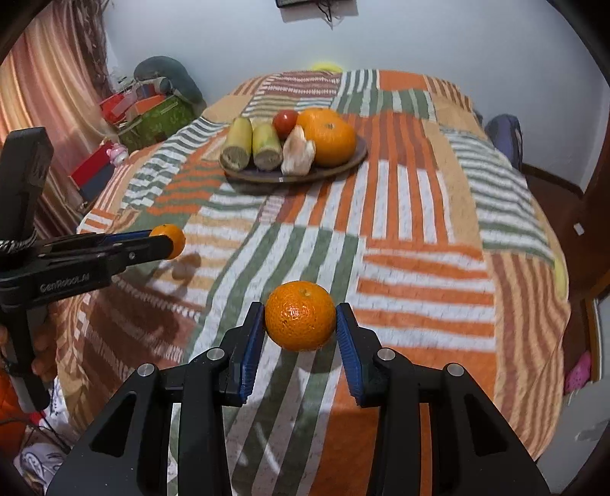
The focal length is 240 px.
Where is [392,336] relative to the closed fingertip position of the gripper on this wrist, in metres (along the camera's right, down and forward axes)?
(0.061, 0.019, 0.012)

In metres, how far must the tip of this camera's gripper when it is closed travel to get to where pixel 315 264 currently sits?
0.07

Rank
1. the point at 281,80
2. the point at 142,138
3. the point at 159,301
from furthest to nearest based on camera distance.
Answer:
the point at 142,138 → the point at 281,80 → the point at 159,301

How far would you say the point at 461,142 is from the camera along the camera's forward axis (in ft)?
0.89

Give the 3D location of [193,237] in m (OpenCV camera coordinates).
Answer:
(-0.110, -0.016, 0.230)

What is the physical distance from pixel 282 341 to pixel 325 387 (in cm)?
5.3

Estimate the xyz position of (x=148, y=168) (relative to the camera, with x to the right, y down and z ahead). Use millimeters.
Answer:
(-275, -155, 352)

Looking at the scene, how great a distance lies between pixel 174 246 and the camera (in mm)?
173

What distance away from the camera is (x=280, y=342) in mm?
109

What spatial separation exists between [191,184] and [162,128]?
137.2cm

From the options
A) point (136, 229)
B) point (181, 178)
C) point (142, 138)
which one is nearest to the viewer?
point (136, 229)

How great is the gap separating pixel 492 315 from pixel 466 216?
107 mm

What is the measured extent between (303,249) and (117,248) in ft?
0.48

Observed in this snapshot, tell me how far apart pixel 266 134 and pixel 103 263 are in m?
0.24

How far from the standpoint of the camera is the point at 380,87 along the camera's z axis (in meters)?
0.41

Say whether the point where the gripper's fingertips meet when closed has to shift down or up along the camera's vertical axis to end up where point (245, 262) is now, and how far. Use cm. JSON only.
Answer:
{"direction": "up", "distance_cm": 2.8}

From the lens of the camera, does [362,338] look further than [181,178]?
No

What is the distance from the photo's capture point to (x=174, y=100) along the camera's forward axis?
1.22 m

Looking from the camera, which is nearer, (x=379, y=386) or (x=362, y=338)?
(x=379, y=386)

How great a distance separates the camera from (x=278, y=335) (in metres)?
0.11

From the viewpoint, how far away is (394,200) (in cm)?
21.8

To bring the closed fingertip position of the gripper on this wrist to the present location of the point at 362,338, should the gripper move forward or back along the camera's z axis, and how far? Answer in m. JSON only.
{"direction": "back", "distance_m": 0.041}

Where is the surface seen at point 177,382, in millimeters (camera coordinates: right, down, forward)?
(-41, 44, 64)

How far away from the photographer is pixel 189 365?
0.07m

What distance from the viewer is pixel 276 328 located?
4.22 inches

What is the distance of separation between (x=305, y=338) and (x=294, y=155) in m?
0.18
